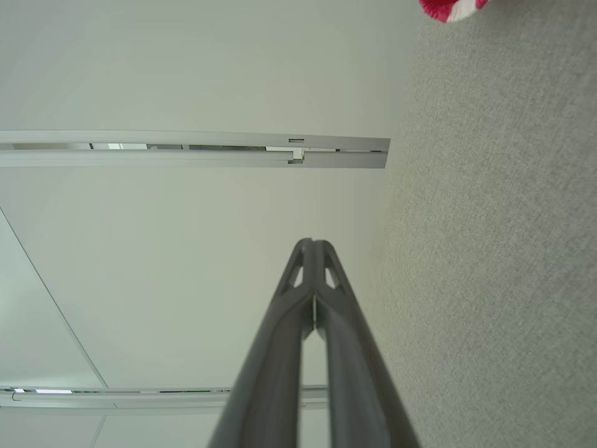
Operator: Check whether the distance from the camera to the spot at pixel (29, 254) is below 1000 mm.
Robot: Yes
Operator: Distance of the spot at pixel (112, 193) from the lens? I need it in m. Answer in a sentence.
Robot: From where the picture was taken, the spot at pixel (112, 193) is about 0.542 m away.
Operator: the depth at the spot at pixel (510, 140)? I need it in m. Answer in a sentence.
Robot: The range from the camera to the spot at pixel (510, 140) is 0.173 m.
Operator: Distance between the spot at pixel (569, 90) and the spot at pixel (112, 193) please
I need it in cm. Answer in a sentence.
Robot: As the crow flies, the spot at pixel (569, 90) to the spot at pixel (112, 193) is 60.6 cm.
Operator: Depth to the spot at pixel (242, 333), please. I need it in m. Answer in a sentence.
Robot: The spot at pixel (242, 333) has a depth from the camera of 0.688 m.
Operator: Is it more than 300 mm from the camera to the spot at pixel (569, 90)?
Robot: No
